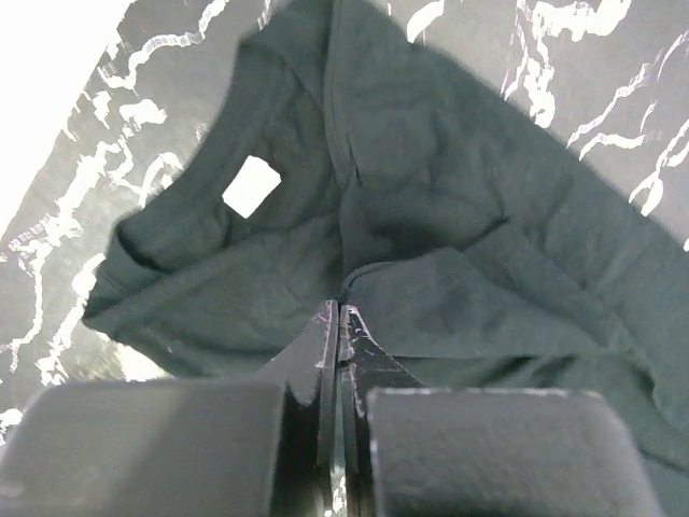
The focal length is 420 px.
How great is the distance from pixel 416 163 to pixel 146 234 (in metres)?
0.17

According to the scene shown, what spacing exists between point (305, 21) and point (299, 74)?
0.103ft

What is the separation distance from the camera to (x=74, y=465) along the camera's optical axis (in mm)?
30

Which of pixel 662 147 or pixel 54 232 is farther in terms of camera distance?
pixel 662 147

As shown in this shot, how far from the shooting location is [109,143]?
24.6 centimetres

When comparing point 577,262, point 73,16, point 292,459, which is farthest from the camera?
point 577,262

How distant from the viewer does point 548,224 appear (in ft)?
0.90

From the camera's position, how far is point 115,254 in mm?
242

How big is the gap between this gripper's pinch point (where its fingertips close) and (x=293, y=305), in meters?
0.13

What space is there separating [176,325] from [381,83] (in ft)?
0.64

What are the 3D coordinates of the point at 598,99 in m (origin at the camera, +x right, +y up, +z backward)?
(0.165, 0.107, -0.272)

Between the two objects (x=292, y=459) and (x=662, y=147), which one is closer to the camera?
(x=292, y=459)

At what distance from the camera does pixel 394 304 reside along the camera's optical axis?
10.57 inches

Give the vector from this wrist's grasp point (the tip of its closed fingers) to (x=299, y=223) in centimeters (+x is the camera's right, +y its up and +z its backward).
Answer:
(-2.7, 4.4, -11.5)

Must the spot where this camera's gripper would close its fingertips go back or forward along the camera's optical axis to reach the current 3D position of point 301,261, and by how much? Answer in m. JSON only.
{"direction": "forward", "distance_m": 0.115}

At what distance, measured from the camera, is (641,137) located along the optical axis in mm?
279

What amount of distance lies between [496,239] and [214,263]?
0.18 m

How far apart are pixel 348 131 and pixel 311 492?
226 mm

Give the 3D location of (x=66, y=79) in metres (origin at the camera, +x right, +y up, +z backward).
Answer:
(-0.161, 0.105, -0.238)

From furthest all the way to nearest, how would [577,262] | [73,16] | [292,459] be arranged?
[577,262] > [73,16] > [292,459]

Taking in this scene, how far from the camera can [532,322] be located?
0.877 feet

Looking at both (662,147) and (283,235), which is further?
(662,147)

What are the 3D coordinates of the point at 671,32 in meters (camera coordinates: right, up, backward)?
(0.211, 0.149, -0.270)

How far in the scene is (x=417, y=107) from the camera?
0.26 metres

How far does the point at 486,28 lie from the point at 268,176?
0.16m

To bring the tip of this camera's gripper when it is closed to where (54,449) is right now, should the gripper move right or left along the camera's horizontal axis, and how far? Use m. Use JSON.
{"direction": "left", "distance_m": 0.020}

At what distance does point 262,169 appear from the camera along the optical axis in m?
0.26
